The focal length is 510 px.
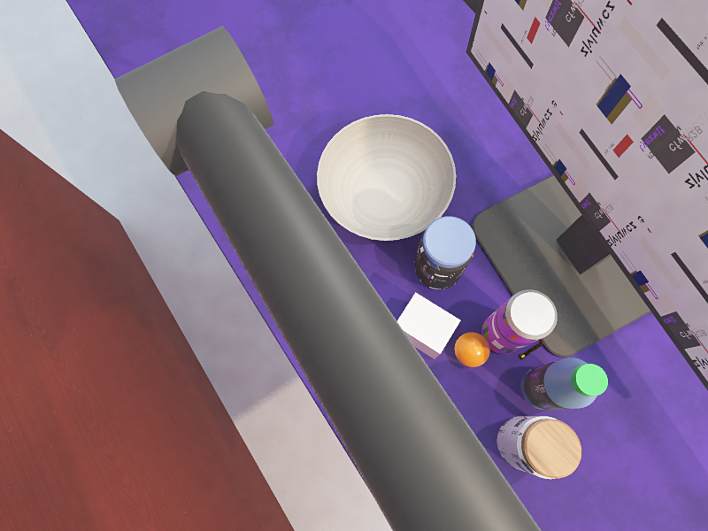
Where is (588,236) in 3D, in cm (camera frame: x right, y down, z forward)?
(27.8, -3.4, 60.4)

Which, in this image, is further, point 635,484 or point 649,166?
point 635,484

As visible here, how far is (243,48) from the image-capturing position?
799mm

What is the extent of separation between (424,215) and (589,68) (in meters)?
0.280

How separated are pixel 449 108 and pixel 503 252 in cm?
23.7

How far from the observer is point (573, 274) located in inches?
26.16

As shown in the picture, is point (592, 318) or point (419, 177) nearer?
point (592, 318)

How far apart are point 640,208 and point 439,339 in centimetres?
25.0

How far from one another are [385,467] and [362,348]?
0.054 m

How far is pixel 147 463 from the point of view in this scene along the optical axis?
852 mm

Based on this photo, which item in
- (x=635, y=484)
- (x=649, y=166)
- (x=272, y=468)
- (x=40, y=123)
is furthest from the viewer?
(x=40, y=123)

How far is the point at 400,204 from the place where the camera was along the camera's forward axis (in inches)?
27.89

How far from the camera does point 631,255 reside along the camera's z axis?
0.527 metres

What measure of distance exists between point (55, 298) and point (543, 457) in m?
0.834

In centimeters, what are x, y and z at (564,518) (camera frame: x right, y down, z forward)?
(24.5, 29.5, 59.3)

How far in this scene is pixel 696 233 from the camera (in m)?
0.431

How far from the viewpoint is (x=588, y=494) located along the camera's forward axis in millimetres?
599

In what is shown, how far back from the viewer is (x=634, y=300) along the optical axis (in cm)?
65.2

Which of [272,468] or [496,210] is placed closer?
[496,210]

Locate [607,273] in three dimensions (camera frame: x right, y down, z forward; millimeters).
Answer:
(331, 10, 663)

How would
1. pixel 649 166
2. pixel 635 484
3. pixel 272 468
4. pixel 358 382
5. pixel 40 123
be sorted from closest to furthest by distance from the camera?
pixel 358 382
pixel 649 166
pixel 635 484
pixel 272 468
pixel 40 123

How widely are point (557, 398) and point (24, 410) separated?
2.078 ft

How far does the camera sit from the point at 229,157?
0.993ft
